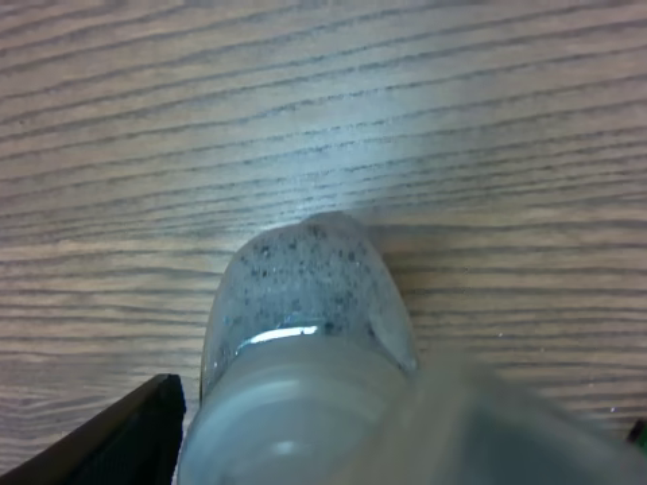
the spot at (526, 162) observed depth:
18 centimeters
viewer distance to the spot at (171, 224):
19 centimeters
the spot at (483, 90) range from camera:
18 centimeters
true distance the spot at (526, 162) to the spot at (171, 224):
15 centimeters
3D distance between the spot at (591, 228) and the spot at (402, 54):
10 centimeters
estimated depth of the spot at (402, 54):
18 centimeters
the spot at (152, 314) depth value:
20 centimeters
